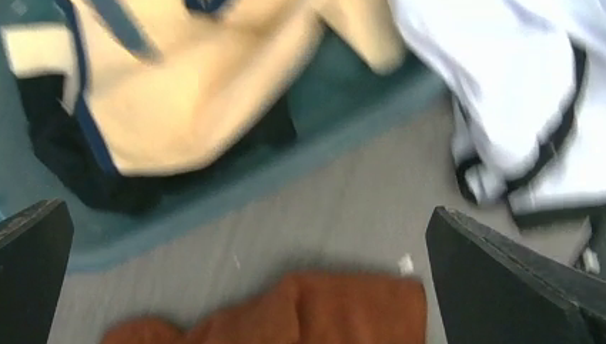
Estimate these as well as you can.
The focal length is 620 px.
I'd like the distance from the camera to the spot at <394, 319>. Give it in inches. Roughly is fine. around 18 inches
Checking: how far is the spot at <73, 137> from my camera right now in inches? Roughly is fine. around 16 inches
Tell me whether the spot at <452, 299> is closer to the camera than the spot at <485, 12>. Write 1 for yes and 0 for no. 1
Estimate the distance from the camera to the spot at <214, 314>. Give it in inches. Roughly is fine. around 19 inches
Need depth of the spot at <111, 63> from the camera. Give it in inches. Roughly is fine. around 14 inches
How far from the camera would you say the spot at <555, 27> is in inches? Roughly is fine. around 15 inches
